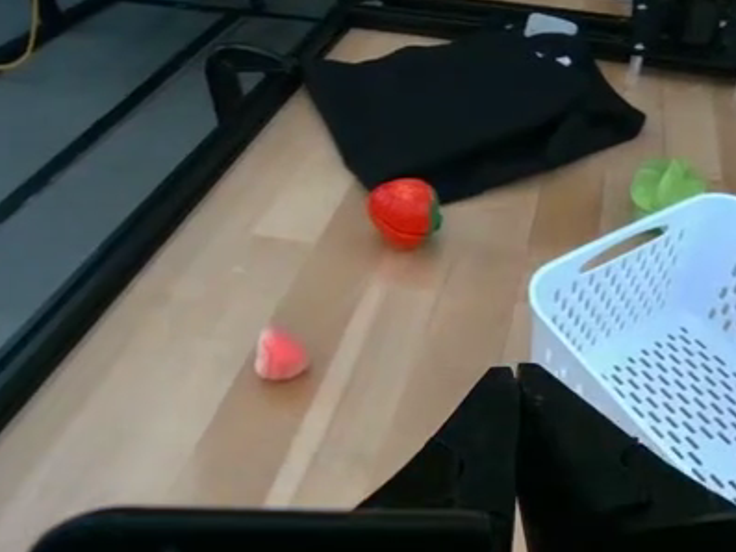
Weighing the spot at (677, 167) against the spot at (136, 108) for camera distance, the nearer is the spot at (677, 167).
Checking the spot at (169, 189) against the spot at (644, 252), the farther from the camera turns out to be the spot at (169, 189).
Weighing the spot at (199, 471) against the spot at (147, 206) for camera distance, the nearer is the spot at (199, 471).
